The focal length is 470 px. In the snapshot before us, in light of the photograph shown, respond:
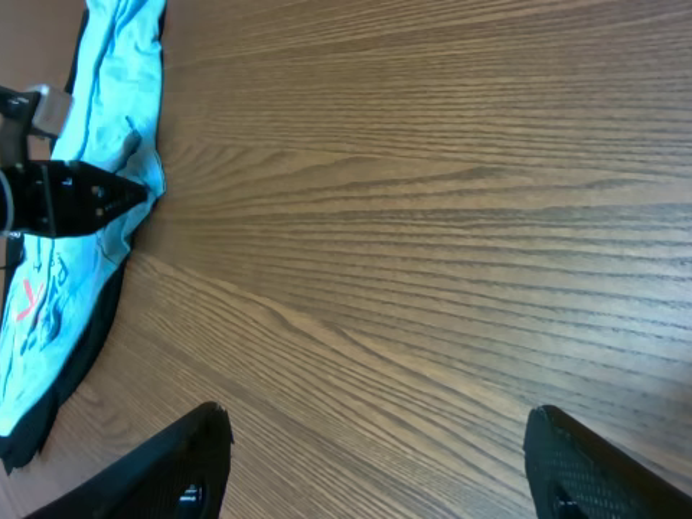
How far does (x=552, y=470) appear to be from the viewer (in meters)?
0.079

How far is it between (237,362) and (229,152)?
0.192 metres

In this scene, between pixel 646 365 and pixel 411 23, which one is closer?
pixel 646 365

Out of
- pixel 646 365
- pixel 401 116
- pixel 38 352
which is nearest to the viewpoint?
pixel 646 365

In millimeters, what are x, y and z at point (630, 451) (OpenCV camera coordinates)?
(129, 87, 202)

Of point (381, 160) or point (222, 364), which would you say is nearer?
point (381, 160)

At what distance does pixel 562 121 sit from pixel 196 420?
0.240 meters

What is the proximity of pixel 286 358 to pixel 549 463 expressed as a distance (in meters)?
0.283

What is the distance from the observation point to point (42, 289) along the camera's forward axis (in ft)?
2.020

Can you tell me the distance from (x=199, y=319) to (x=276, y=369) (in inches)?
4.32

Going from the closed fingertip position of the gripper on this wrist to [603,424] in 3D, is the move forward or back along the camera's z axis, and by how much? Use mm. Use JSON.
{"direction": "forward", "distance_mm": 116}

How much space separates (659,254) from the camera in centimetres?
20.7

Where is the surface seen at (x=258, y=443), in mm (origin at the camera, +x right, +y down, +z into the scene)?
(-64, 137, 353)

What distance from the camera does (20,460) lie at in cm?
59.3

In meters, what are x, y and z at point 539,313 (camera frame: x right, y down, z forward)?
(0.101, 0.028, 0.238)

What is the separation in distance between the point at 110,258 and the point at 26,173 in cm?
13.5

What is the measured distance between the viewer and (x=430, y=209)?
0.953 feet

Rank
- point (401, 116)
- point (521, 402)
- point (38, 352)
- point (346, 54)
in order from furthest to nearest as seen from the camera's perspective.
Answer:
point (38, 352) > point (346, 54) > point (401, 116) > point (521, 402)

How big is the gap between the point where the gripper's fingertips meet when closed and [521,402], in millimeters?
170

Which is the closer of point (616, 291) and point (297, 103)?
point (616, 291)

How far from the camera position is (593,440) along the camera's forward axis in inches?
2.83

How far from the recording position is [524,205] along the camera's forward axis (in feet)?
0.828

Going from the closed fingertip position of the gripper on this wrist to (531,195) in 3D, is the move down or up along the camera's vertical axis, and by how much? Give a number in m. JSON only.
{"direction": "up", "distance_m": 0.070}

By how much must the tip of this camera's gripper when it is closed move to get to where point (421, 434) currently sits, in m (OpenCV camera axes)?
(0.038, 0.067, 0.175)

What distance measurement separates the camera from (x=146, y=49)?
568mm

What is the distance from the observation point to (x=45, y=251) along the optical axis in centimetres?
62.5

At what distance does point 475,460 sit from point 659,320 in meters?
0.117
